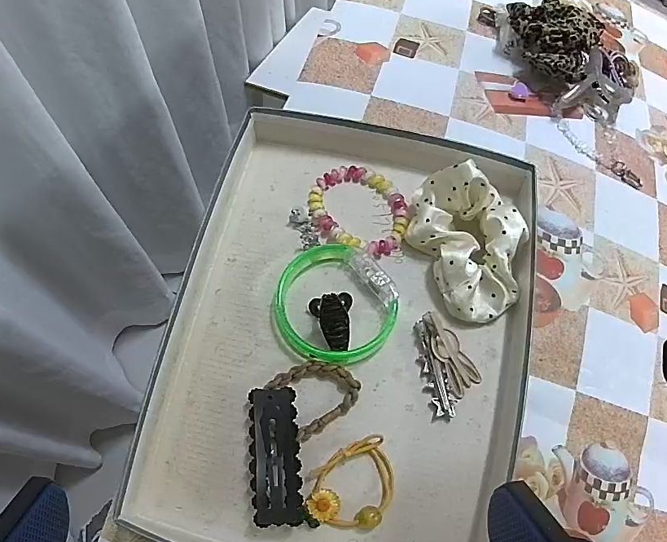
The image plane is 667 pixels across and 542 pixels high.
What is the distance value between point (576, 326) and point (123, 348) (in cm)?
81.1

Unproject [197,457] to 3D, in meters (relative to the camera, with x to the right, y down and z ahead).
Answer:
(-0.082, 0.112, 0.282)

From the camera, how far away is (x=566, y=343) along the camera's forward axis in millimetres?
323

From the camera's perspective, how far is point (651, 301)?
0.340m

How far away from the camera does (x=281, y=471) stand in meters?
0.267

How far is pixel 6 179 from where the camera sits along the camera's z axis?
0.431 m

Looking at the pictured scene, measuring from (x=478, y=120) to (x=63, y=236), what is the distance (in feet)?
1.594

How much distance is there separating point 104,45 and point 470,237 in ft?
1.376

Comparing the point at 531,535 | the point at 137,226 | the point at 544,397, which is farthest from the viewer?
the point at 137,226

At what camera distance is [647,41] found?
478 millimetres

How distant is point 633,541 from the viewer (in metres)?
0.264

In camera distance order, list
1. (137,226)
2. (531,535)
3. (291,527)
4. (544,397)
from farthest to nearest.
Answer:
(137,226)
(544,397)
(291,527)
(531,535)

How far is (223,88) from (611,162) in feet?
2.200

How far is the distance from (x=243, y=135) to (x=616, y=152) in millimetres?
323

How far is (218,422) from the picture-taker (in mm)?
292

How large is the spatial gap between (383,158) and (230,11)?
54.4 cm

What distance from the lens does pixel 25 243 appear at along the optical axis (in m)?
0.515

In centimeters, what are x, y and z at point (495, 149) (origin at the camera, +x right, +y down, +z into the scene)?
(13.2, -10.0, 38.8)

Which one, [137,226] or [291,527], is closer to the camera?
[291,527]

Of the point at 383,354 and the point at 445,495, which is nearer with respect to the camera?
the point at 445,495

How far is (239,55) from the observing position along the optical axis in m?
0.847

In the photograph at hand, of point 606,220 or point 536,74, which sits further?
point 536,74

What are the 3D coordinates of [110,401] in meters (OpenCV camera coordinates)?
(-0.330, 0.189, 0.678)
